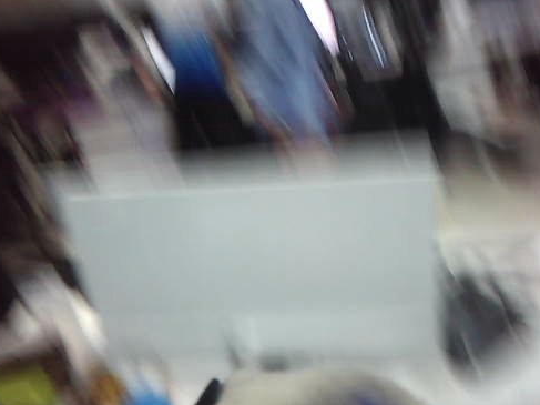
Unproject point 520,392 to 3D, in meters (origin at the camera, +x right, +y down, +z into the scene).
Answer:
(0.318, 0.241, 0.645)

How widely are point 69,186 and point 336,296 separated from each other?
16.64 inches

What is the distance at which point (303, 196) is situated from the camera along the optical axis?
69.0 centimetres

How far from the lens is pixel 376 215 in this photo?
2.269 feet

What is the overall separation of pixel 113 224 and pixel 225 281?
186mm

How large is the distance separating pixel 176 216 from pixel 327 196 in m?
0.219

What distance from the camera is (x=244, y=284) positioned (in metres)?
0.765

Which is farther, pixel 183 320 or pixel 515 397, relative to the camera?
pixel 183 320

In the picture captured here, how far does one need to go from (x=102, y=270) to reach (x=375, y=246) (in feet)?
1.371

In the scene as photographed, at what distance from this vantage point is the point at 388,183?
2.194 ft

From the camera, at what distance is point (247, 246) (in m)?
0.736

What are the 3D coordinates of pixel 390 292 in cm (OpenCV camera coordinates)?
(17.7, 13.1, 73.9)

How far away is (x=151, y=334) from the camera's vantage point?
83.1 centimetres

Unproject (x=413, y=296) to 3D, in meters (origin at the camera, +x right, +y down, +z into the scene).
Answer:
(0.209, 0.138, 0.738)

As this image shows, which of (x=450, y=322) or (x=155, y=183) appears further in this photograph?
(x=450, y=322)

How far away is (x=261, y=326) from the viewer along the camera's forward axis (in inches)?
30.66

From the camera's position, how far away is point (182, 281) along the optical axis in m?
0.778

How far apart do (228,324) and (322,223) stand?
23.0 cm

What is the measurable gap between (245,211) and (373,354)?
313 millimetres

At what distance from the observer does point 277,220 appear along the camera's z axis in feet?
2.332

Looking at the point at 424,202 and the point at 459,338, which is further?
the point at 459,338
